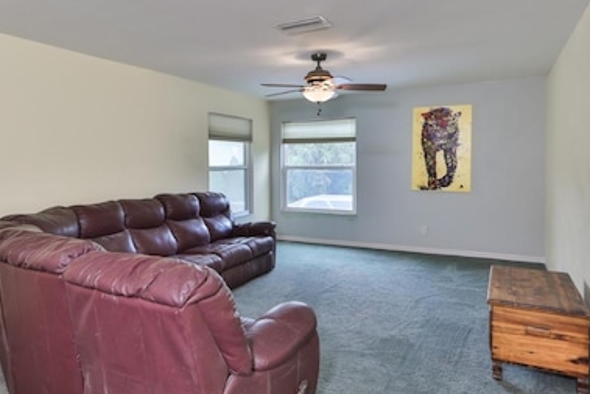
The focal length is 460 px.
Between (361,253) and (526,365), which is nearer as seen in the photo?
(526,365)

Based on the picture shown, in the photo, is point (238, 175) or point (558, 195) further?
point (238, 175)

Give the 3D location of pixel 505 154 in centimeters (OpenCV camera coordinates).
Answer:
(268, -57, 642)

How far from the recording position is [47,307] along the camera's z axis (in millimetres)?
2017

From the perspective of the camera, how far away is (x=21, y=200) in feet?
12.1

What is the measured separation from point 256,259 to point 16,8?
3.46m

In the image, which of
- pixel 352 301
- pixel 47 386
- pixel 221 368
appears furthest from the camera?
pixel 352 301

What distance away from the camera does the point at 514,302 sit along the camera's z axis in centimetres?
305

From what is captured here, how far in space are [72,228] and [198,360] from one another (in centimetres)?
263

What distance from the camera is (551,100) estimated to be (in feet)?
18.0

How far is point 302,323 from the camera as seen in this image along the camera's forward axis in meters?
2.29

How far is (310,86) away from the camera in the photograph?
13.9 feet

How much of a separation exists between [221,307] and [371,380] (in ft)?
5.62

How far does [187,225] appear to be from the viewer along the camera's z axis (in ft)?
16.9

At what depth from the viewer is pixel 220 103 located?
21.1 ft

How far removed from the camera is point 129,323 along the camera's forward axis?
175 centimetres

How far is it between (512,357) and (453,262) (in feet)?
11.0

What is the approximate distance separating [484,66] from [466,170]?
168 cm

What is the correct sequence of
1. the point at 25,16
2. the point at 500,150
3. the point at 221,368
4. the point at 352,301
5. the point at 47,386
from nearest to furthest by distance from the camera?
the point at 221,368, the point at 47,386, the point at 25,16, the point at 352,301, the point at 500,150

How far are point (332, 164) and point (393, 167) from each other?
3.14 feet

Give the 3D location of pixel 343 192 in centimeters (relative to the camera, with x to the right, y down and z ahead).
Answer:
(72, -9, 746)

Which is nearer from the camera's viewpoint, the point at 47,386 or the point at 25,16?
the point at 47,386

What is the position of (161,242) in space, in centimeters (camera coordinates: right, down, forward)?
(-139, 46, 468)
